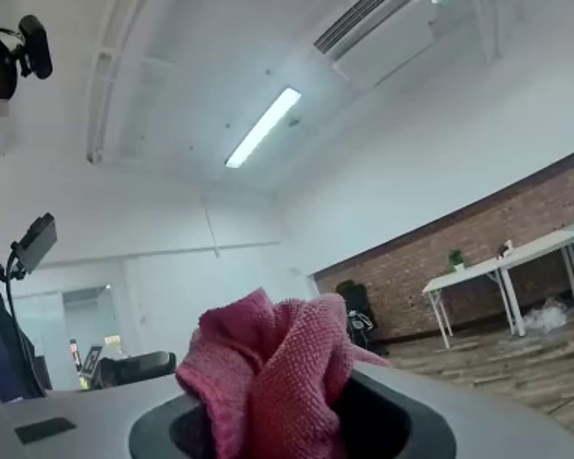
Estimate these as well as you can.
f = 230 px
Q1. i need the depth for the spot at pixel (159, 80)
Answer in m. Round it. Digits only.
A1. 2.0

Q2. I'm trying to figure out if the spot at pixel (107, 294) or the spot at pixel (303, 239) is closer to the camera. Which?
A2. spot at pixel (107, 294)

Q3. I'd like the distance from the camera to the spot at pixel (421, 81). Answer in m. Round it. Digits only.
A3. 2.5

